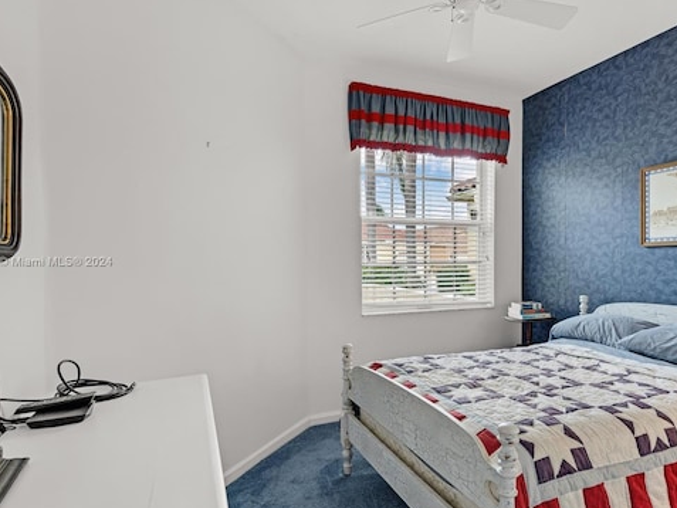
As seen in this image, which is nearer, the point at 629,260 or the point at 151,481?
the point at 151,481

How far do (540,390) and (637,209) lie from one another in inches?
73.3

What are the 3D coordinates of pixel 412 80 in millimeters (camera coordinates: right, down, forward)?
(628, -1452, 3655)

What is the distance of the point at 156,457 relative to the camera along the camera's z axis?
3.43 ft

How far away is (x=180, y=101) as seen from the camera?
237 centimetres

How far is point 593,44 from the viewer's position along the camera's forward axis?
3.00 metres

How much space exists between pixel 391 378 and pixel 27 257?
5.24 feet

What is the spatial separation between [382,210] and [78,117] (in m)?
2.22

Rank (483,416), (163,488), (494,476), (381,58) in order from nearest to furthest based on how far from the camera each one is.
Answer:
(163,488)
(494,476)
(483,416)
(381,58)

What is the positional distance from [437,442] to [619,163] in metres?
2.69

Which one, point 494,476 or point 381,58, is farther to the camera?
point 381,58

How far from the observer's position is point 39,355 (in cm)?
175

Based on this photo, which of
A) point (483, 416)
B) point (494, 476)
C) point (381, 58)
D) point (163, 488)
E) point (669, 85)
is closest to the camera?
point (163, 488)

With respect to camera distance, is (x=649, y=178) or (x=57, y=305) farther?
(x=649, y=178)

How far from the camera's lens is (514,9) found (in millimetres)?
2063

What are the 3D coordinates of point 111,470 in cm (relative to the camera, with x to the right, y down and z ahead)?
(-49, 47, 100)

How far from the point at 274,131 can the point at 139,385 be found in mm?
1875

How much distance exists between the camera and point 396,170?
3681 millimetres

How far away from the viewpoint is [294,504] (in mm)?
2282

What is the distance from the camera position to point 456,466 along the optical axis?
152 centimetres

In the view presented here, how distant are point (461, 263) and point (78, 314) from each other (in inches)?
116

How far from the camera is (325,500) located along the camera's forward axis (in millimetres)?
2305

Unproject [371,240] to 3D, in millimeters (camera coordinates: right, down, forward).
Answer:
(280, -110, 3613)
